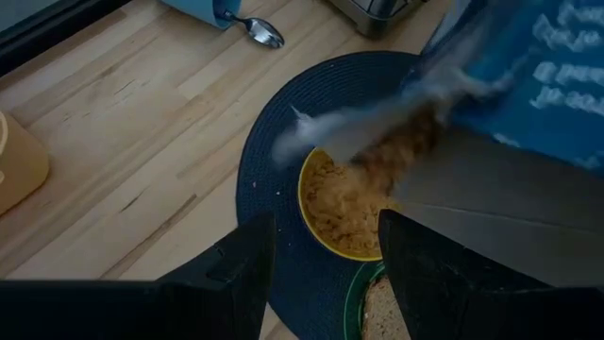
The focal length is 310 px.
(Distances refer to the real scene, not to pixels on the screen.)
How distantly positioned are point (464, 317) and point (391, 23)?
1.366ft

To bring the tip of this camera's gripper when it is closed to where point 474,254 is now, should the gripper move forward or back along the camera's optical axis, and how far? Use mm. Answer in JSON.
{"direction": "back", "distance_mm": 38}

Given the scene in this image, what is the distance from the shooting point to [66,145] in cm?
31.1

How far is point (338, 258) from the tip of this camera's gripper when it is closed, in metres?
0.219

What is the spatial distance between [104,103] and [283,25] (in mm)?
235

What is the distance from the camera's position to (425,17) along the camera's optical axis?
0.443 m

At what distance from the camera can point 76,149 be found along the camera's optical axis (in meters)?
0.311

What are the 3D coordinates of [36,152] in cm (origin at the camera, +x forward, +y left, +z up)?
(27.8, 24.6, 1.9)

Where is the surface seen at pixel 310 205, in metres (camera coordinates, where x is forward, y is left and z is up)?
(0.299, -0.007, -0.032)

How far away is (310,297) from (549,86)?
0.271 metres

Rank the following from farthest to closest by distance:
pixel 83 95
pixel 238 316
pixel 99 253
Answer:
pixel 83 95
pixel 99 253
pixel 238 316

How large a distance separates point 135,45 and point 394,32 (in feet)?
1.101

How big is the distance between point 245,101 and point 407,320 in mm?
314

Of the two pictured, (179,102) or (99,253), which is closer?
(99,253)

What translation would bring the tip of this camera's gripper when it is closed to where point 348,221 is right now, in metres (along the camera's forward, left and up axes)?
(0.189, -0.034, -0.028)

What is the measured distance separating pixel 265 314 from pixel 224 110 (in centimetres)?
22.1

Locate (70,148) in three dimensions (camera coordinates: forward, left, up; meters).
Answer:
(0.311, 0.240, 0.025)

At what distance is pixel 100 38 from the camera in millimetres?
355

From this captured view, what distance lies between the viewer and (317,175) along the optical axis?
30.6 centimetres

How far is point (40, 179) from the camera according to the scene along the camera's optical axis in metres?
0.286

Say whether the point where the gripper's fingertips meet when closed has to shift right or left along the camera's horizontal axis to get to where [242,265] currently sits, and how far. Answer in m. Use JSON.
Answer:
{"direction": "left", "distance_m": 0.024}

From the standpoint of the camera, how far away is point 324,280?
306mm

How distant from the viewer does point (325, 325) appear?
29.3 centimetres

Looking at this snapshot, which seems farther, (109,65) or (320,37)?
(320,37)

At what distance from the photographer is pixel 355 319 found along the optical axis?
11.64 inches

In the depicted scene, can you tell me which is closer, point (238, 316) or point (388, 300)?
point (238, 316)

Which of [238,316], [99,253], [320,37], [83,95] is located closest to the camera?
[238,316]
